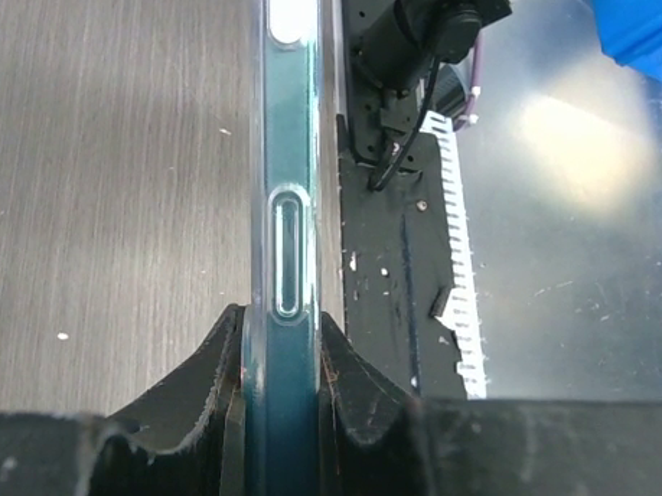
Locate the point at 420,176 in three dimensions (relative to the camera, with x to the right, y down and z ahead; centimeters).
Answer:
(7.6, -6.1, 49.6)

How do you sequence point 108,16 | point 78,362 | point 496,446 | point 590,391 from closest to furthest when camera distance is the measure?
point 496,446, point 78,362, point 108,16, point 590,391

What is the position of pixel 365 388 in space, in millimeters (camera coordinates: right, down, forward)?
(5, 22, 90)

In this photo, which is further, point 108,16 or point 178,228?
point 108,16

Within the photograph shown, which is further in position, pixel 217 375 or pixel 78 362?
pixel 78 362

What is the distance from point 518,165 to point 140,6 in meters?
0.375

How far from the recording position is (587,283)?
563mm

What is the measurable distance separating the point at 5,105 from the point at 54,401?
0.609 feet

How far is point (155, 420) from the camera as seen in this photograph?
2.89 inches

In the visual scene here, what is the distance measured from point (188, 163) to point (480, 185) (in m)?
0.277

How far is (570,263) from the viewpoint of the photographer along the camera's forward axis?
56.1cm

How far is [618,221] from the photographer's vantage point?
623 mm

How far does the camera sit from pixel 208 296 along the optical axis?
0.368 m

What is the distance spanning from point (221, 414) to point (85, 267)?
0.287m

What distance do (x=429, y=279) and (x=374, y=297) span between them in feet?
0.185

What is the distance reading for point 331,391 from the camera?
0.293ft

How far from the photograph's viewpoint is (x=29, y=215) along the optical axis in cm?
32.7

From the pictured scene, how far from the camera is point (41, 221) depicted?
32.9 centimetres

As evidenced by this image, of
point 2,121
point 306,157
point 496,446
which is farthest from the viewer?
point 2,121

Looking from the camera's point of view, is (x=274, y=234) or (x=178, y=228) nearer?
(x=274, y=234)

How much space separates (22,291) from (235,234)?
5.55 inches

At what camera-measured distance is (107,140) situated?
367mm

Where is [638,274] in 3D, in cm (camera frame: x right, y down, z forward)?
(31.9, 2.8, 61.0)
